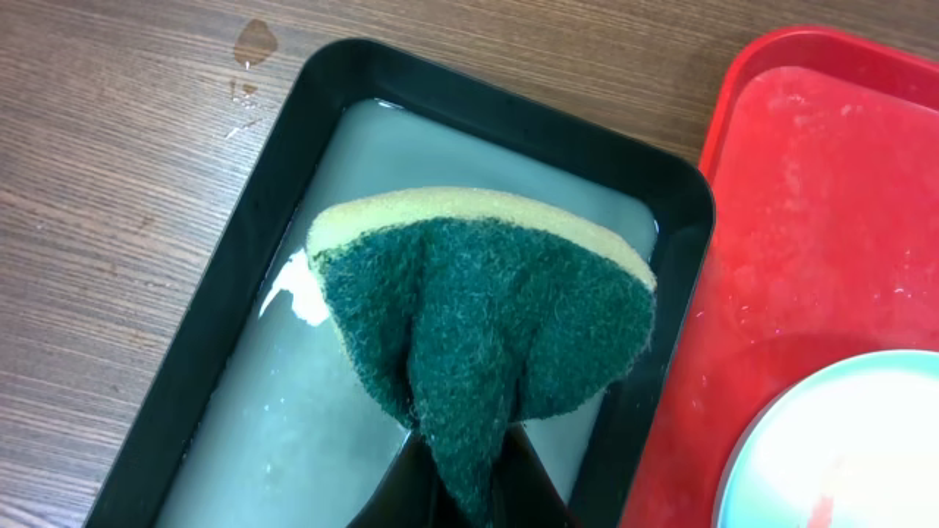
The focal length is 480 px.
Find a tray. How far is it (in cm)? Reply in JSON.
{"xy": [816, 295], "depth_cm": 23.5}
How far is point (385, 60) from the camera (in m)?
0.215
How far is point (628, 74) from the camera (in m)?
0.253
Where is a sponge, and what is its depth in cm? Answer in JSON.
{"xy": [490, 294], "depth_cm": 6.8}
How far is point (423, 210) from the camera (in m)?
0.065
